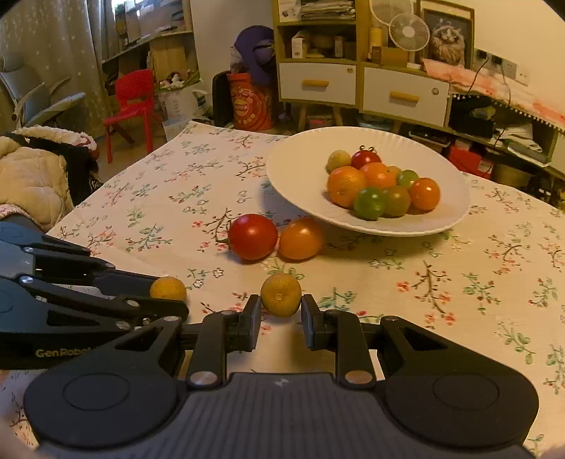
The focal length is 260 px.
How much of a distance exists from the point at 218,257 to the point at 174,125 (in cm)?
136.0

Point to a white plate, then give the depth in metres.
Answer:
[303,162], 0.277 metres

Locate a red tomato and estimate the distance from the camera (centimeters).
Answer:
(253, 235), 20.0 centimeters

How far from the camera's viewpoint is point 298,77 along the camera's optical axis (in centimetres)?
100.6

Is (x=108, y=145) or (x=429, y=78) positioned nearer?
(x=429, y=78)

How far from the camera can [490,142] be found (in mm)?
747

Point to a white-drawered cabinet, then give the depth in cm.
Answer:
[403, 95], 84.4 cm

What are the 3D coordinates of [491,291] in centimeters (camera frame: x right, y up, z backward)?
(17.4, -4.2, -16.2)

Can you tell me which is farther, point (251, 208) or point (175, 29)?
point (175, 29)

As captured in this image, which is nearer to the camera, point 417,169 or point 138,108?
point 417,169

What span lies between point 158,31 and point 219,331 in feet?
6.121

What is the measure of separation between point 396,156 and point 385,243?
5.47 inches

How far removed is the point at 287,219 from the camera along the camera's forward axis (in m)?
0.248

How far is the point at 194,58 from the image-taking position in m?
1.429

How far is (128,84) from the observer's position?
3.999 ft

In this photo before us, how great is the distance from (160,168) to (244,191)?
0.172 meters

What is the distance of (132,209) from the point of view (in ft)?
0.940

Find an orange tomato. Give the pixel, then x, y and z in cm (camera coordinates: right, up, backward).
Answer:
[300, 238], at (1.5, 0.2, -19.9)

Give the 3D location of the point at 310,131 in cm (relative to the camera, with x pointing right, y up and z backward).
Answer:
(3.7, 13.4, -30.3)

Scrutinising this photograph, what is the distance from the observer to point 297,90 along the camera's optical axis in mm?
1053

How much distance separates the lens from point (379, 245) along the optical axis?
0.689 feet

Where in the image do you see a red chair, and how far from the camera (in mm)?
[132, 102], 1300 mm
